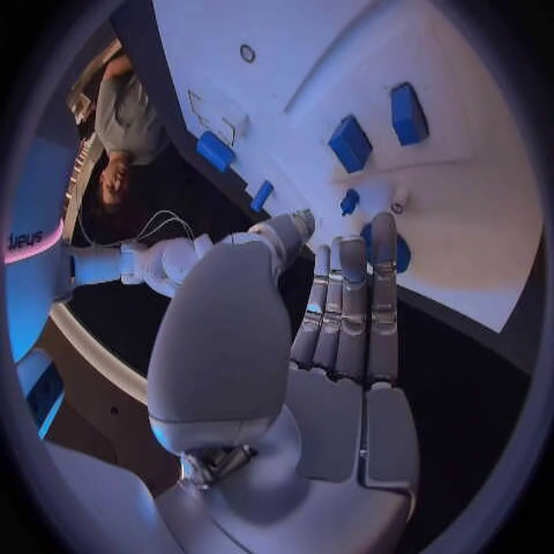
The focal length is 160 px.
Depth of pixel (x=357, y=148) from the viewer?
roughly 7.0 centimetres
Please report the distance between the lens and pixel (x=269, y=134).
roughly 13.6 centimetres
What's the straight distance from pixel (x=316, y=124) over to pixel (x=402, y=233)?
roughly 10.3 centimetres
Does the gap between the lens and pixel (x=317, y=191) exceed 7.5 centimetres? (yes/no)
yes
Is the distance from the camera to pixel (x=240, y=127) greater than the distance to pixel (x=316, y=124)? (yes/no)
yes
